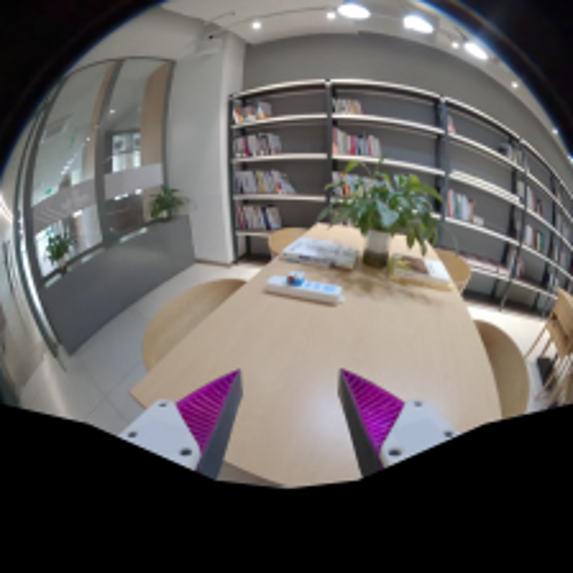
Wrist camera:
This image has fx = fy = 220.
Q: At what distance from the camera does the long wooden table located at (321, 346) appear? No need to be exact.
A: approx. 17 inches
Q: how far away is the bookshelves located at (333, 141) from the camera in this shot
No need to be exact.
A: approx. 66 inches
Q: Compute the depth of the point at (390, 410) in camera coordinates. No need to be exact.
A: approx. 4 inches
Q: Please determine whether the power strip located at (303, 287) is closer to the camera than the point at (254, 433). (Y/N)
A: N
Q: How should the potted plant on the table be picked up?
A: Grip its container, not the leaves, and keep upright.
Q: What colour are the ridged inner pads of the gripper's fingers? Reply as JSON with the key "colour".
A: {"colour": "purple"}
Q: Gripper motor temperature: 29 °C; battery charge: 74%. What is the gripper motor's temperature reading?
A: The gripper motor's temperature is 29 °C.
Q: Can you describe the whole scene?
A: A gripper faces a long, light wooden table in a bright room, with chairs around it and a plant and a few other items on top. Tall shelves holding books line the wall behind, and a glass partition stands on the left.
